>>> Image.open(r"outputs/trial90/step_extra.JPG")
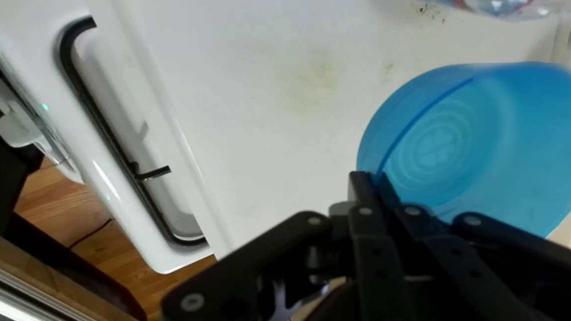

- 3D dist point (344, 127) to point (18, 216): 0.423 metres.
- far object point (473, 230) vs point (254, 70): Point (254, 70).
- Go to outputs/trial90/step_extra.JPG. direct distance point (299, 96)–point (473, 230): 0.193 metres.
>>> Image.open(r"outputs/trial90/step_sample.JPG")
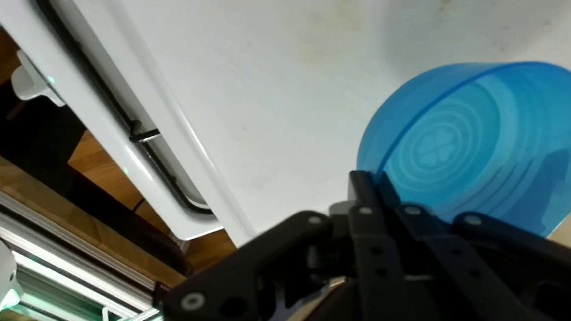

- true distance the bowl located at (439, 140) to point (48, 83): 0.276 metres.
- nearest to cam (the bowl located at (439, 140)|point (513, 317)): Point (513, 317).
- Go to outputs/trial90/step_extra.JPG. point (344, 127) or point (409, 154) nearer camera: Point (409, 154).
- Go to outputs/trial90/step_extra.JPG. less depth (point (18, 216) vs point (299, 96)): Point (299, 96).
